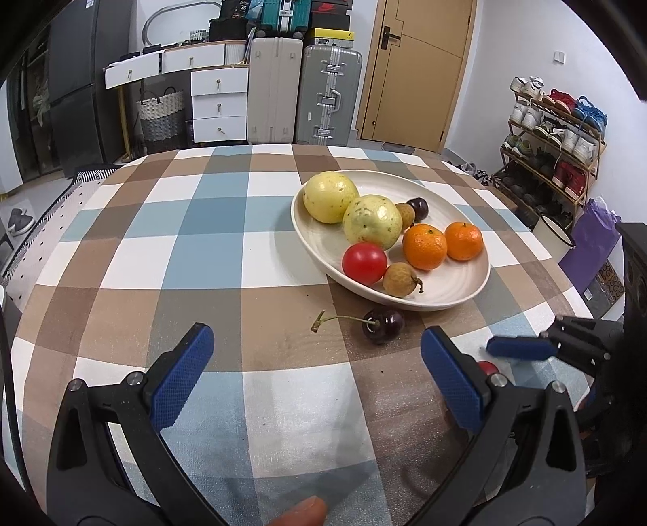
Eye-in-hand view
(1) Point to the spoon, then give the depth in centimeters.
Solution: There isn't a spoon in this view.
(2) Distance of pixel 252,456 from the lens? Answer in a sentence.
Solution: I'd estimate 12.1 centimeters.
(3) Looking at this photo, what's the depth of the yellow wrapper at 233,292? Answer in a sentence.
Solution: I can't answer that: there isn't a yellow wrapper in the photo.
